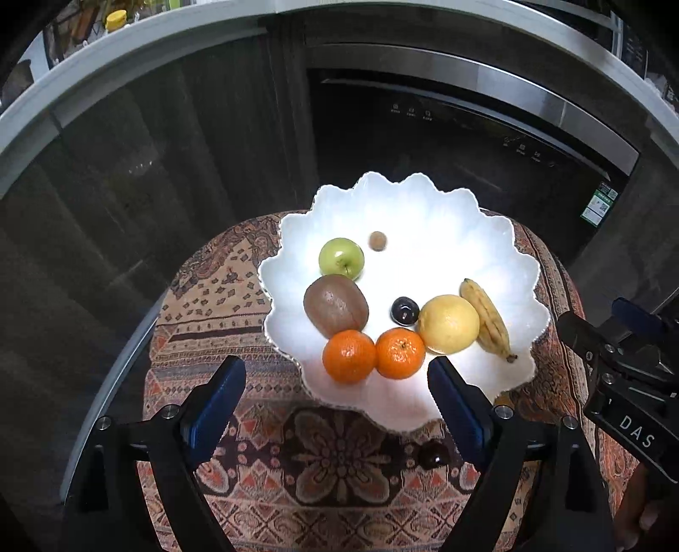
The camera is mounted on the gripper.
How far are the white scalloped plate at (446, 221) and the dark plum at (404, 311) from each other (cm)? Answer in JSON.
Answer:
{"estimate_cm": 13}
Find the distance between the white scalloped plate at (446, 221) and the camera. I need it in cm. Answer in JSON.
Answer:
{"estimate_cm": 29}
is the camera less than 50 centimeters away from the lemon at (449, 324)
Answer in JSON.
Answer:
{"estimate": true}
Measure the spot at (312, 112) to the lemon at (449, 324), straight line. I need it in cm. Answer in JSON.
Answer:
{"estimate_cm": 46}
